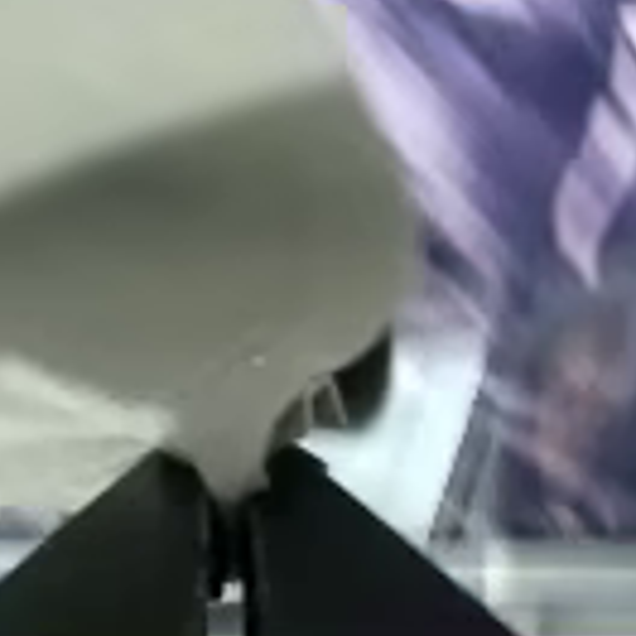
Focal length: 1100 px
point <185, 55> compared to point <542, 325>, nearer ... Point <185, 55>.
point <233, 272> compared to point <585, 440>, nearer ... Point <233, 272>.
sensor-to-point <301, 286> distance ... 21.2 cm.
Euclidean distance point <542, 325> to point <233, 272> ... 6.3 cm.
